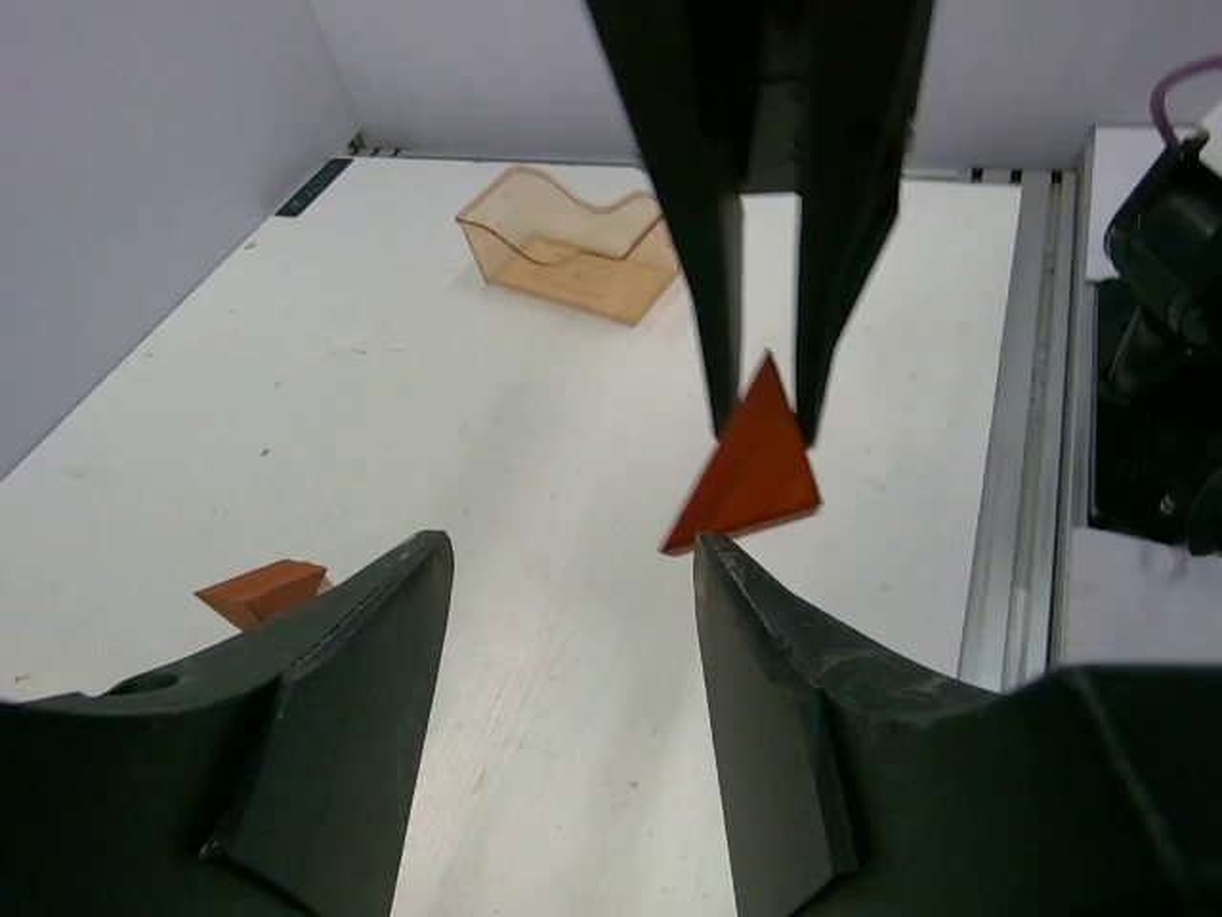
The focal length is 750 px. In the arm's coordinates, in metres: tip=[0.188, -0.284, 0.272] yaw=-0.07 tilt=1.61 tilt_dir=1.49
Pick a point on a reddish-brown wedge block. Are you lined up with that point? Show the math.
Reddish-brown wedge block: pixel (757, 486)
Spot straight below the gripper: (688, 868)
Offset right in the image ≈ 0.041 m
Offset up in the image ≈ 0.034 m
Image right, in the arm's axes = (cos(yaw), sin(yaw)) = (cos(-0.07), sin(-0.07)) = (0.998, -0.070)
Image up, in the arm's axes = (-sin(yaw), cos(yaw)) = (0.070, 0.998)
Move = offset right × image right + offset up × image up = 0.041 × (0.998, -0.070) + 0.034 × (0.070, 0.998) = (0.043, 0.031) m
New position = tip + move = (0.188, -0.284) + (0.043, 0.031) = (0.231, -0.253) m
Length of the move = √(0.043² + 0.031²) = 0.053 m
Lined up (within 0.02 m)? 0.053 ≥ 0.02, so no
